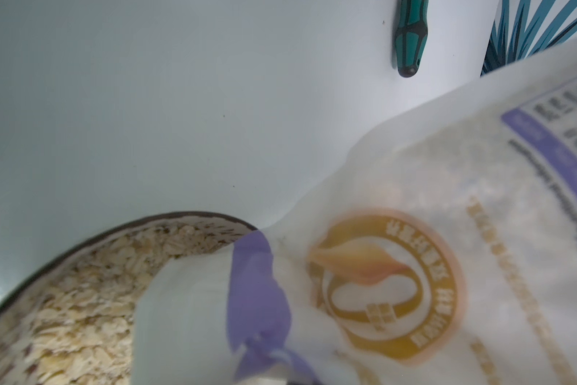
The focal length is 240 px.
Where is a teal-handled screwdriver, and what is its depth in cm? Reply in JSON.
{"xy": [411, 31], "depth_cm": 23.6}
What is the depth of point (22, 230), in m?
0.098
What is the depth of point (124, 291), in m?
0.099
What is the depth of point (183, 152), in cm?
13.2
